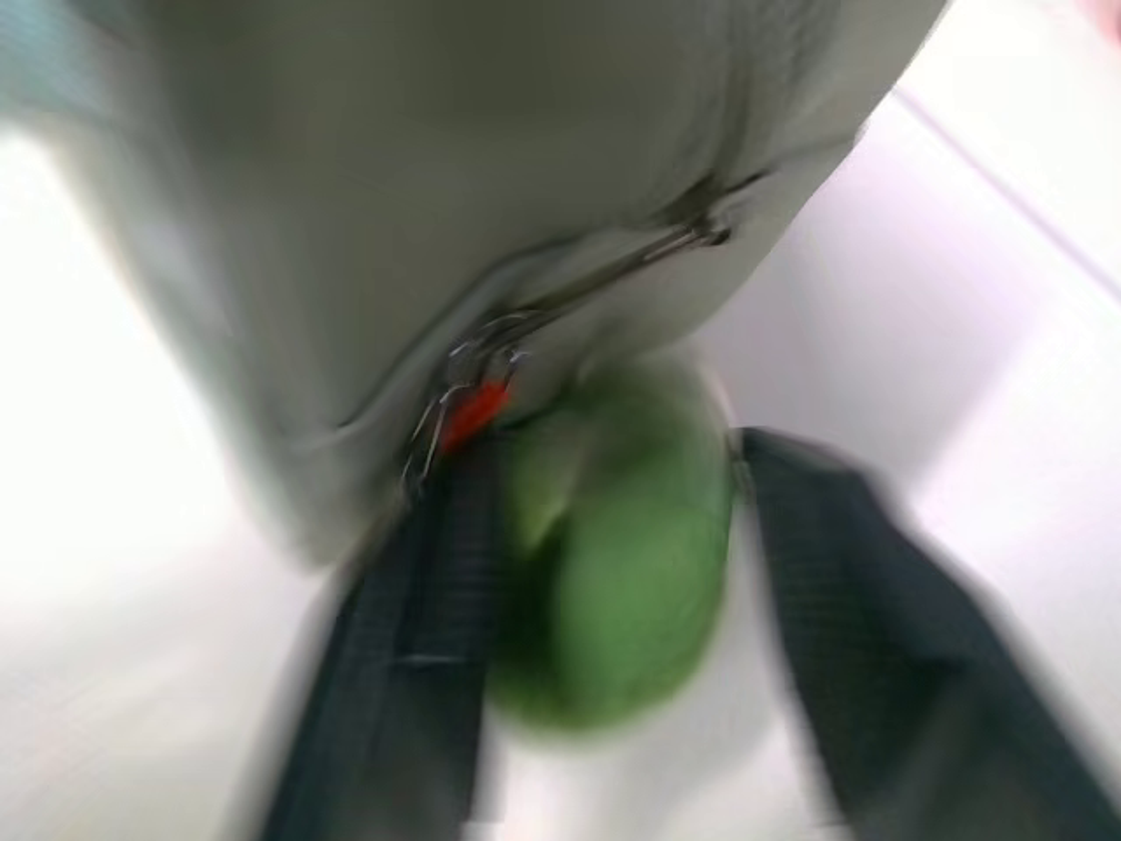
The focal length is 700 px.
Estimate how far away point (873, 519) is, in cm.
7.2
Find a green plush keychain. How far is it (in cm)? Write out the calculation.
Location: (620, 473)
Edges: (600, 725), (628, 369)
Span in the image = sqrt((628 - 600)^2 + (725 - 369)^2) = 357 px
Physical span ≈ 4.5 cm
Distance from the camera = focal length * physical span / span in the image = 700 * 4.5 / 357 = 8.8 cm
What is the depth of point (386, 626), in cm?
6.2
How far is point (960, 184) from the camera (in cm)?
20.5
